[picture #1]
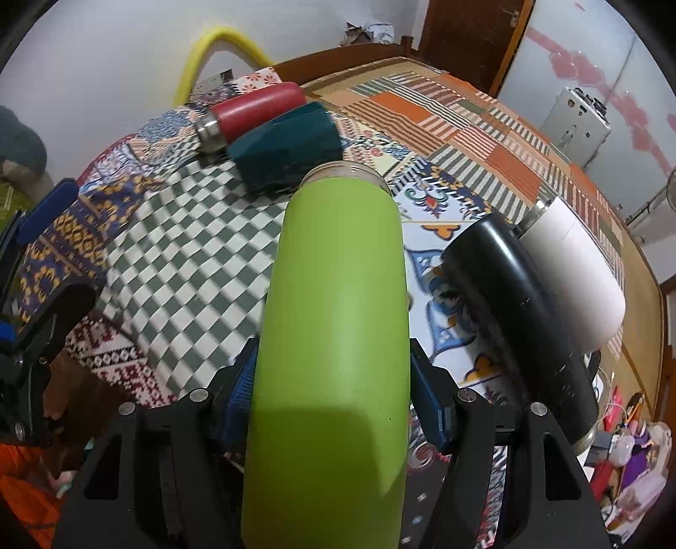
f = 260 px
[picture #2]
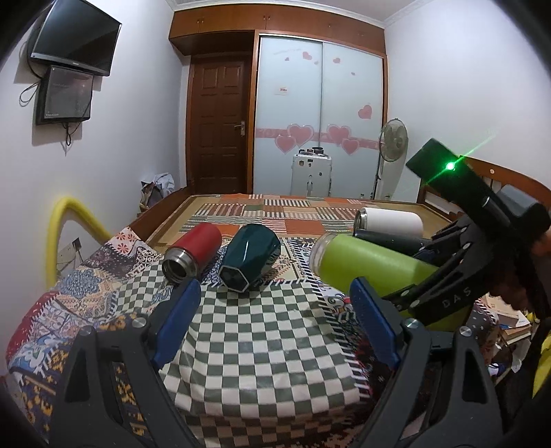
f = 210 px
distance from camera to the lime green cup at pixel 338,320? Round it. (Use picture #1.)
roughly 9 centimetres
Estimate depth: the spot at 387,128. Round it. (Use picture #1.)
roughly 58 centimetres
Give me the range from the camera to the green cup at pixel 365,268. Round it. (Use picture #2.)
roughly 19 centimetres
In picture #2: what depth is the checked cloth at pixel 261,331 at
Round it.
roughly 21 centimetres
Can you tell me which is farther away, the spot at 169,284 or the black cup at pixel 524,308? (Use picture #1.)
the spot at 169,284
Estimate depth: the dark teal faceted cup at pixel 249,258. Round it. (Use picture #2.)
roughly 26 centimetres
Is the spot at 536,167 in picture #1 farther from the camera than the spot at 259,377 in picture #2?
yes
